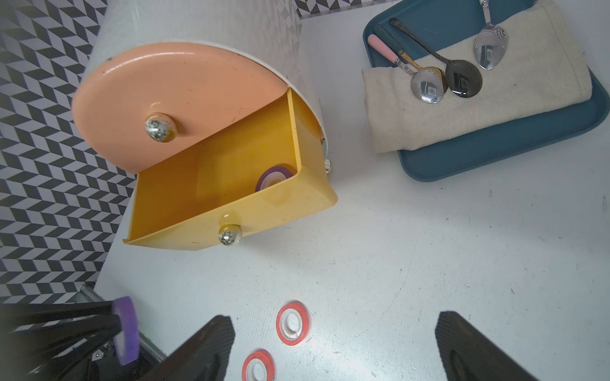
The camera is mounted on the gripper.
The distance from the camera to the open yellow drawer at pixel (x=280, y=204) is 198 mm.
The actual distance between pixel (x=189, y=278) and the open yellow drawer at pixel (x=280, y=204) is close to 321 mm.
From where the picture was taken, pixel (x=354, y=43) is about 394 mm away.
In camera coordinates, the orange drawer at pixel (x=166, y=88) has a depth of 167 mm.
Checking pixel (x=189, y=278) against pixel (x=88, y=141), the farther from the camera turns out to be pixel (x=189, y=278).
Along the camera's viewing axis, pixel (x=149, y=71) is 155 mm out.
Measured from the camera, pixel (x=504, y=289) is 230 mm away.
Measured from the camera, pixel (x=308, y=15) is 469 mm away.
